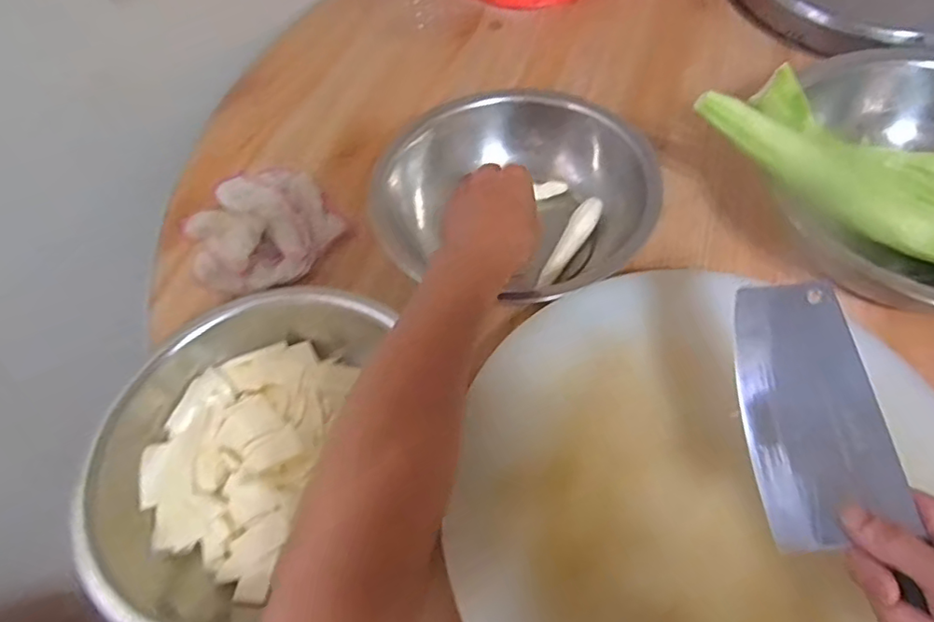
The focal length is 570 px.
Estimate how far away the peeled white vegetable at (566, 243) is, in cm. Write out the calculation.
Edges: (595, 197), (547, 286)
Physical span ≈ 10.4 cm
Span in the image = sqrt((595 - 547)^2 + (286 - 197)^2) = 101 px
Distance from the camera = focal length * physical span / span in the image = 570 * 10.4 / 101 = 58.7 cm
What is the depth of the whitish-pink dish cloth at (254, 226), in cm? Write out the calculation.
Edges: (192, 264), (345, 224)
Physical span ≈ 16.9 cm
Span in the image = sqrt((345 - 192)^2 + (264 - 224)^2) = 158 px
Distance from the camera = focal length * physical span / span in the image = 570 * 16.9 / 158 = 61.0 cm
